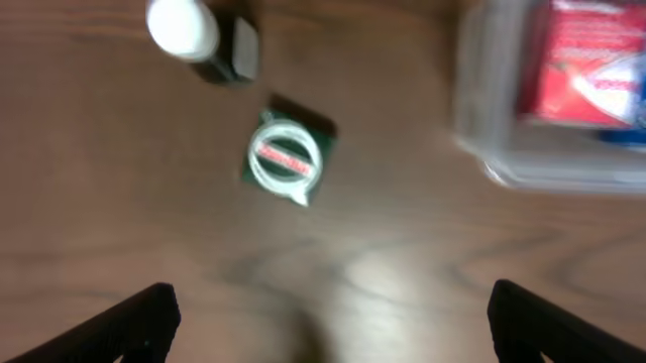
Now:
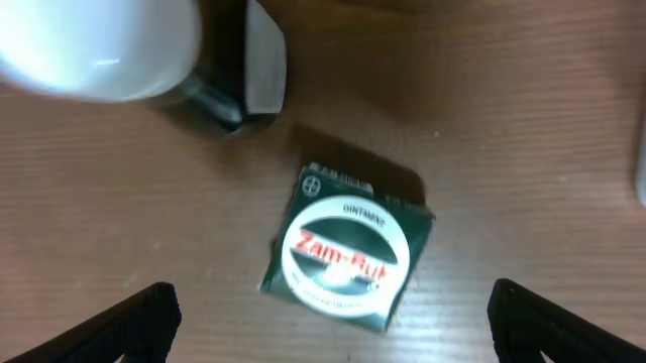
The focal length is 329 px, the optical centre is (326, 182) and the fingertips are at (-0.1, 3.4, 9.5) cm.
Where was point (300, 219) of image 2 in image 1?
[261, 136]
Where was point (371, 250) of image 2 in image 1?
[299, 155]
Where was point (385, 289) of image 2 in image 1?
[306, 178]
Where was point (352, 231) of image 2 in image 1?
[289, 144]
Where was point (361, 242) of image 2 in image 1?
[293, 150]
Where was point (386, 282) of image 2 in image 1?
[306, 174]
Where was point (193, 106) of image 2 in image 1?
[212, 68]
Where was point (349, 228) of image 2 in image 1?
[287, 142]
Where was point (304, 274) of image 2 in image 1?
[262, 169]
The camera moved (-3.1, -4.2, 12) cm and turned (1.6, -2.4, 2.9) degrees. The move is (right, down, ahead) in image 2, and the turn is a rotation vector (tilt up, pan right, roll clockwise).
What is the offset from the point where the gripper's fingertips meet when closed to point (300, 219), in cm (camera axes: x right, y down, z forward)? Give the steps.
Same point in image 1: (261, 136)
Lens distortion: small
Without the rotation = (261, 136) rotated by (-1.6, 2.4, -2.9) degrees = (273, 149)
Shift in y = 149 - 219 = -70 px
Pixels from centre = 149 - 182 = -33 px
Depth = (focal length * move down - pixels from centre * move ahead) / shift = (329 * (-4.2) - (-33) * 12) / (-70) = (-1381.8 - (-396)) / (-70) = -985.8 / (-70) = 14.1 cm
Right of the camera = (x - centre x) * depth / focal length = (300 - 326) * 14.1 / 329 = -1.1 cm
Down from the camera = (y - centre y) * depth / focal length = (219 - 182) * 14.1 / 329 = 1.6 cm
Offset = (right, down, depth) - fingertips = (-1.1, 1.6, 14.1) - (-0.1, 3.4, 9.5) = (-1.0, -1.8, 4.6) cm
Would closing now pinch that exact spot? no
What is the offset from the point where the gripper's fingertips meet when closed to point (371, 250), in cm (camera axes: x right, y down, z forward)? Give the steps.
Same point in image 1: (299, 155)
Lens distortion: small
Without the rotation = (299, 155) rotated by (-1.6, 2.4, -2.9) degrees = (312, 165)
Shift in y = 165 - 250 = -85 px
Pixels from centre = 165 - 182 = -17 px
Depth = (focal length * move down - pixels from centre * move ahead) / shift = (329 * (-4.2) - (-17) * 12) / (-85) = (-1381.8 - (-204)) / (-85) = -1177.8 / (-85) = 13.9 cm
Right of the camera = (x - centre x) * depth / focal length = (371 - 326) * 13.9 / 329 = 1.9 cm
Down from the camera = (y - centre y) * depth / focal length = (250 - 182) * 13.9 / 329 = 2.9 cm
Offset = (right, down, depth) - fingertips = (1.9, 2.9, 13.9) - (-0.1, 3.4, 9.5) = (2.0, -0.5, 4.4) cm
Would closing now pinch that exact spot? no
